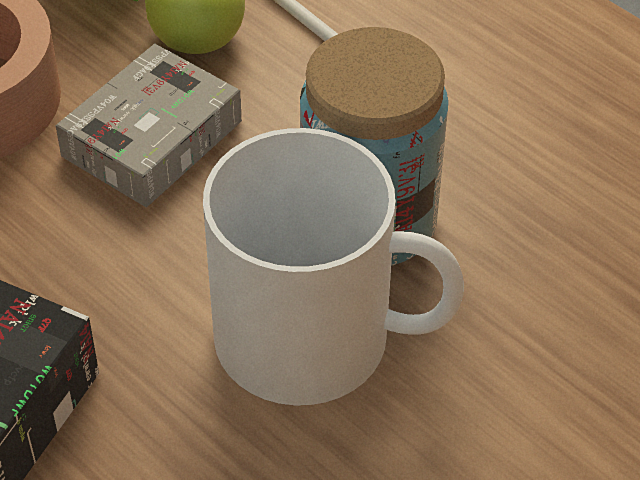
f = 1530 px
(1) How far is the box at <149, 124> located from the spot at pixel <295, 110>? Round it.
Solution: 0.09 meters
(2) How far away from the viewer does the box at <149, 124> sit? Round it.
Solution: 0.86 meters
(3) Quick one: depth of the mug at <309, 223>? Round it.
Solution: 0.80 meters
